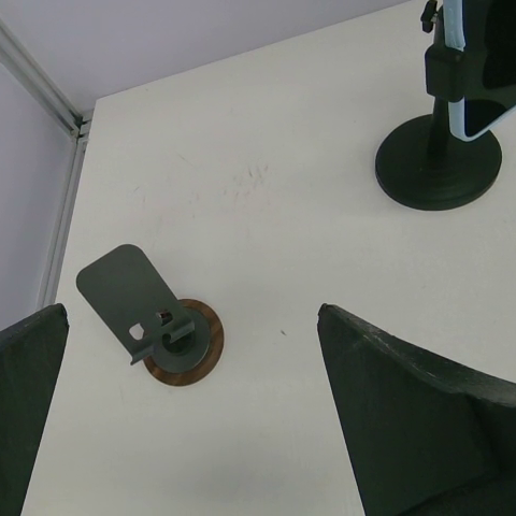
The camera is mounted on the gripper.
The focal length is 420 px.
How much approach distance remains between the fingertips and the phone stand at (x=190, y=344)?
13.0 cm.
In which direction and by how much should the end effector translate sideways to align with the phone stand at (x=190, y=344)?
0.5 cm left.
